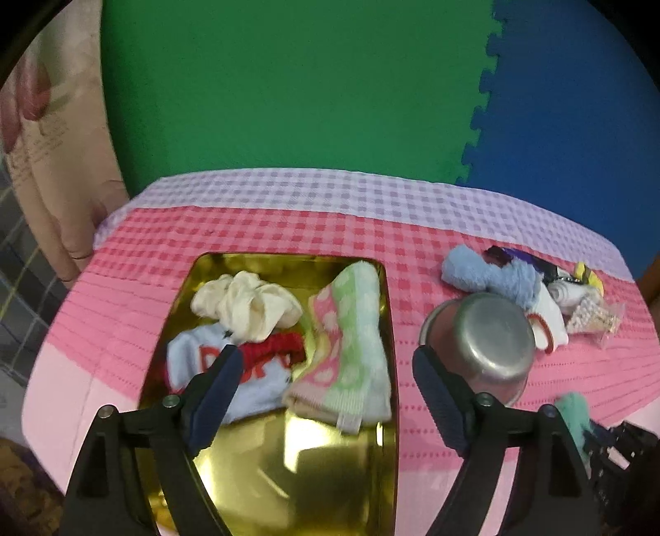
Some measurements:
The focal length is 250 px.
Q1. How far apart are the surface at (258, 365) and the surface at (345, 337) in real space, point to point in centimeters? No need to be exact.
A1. 7 cm

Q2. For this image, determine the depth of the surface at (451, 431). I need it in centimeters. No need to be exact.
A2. 7 cm

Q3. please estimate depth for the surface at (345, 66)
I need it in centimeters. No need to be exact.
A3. 29 cm

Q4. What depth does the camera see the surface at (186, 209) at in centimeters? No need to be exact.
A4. 36 cm

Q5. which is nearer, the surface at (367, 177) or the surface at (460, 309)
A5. the surface at (460, 309)

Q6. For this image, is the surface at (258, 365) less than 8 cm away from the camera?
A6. no

